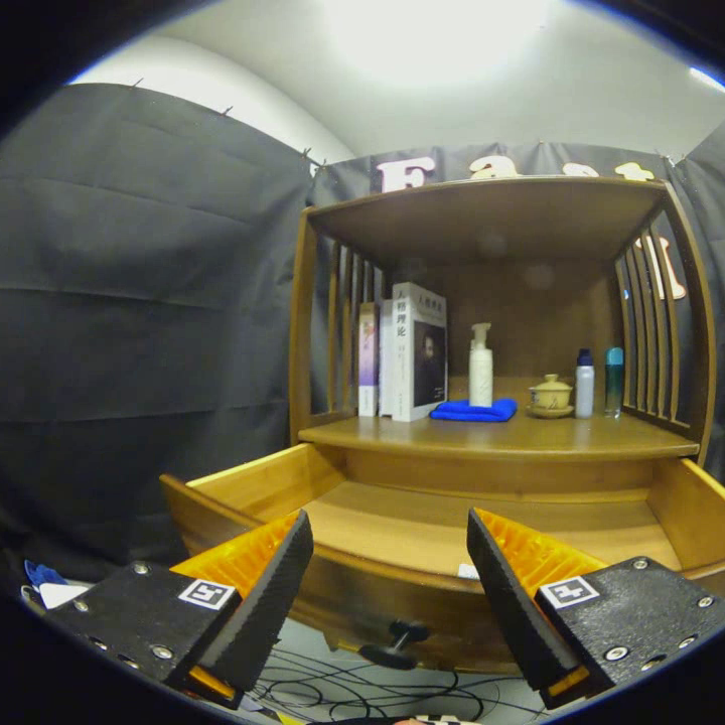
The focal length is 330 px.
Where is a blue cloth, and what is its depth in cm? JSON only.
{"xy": [452, 411], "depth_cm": 56.3}
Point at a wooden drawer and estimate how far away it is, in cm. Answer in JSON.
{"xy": [626, 510], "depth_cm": 32.4}
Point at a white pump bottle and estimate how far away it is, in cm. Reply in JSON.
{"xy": [479, 355], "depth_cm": 59.1}
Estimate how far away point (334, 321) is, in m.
0.535
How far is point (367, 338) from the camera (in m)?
0.605
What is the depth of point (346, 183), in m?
1.394
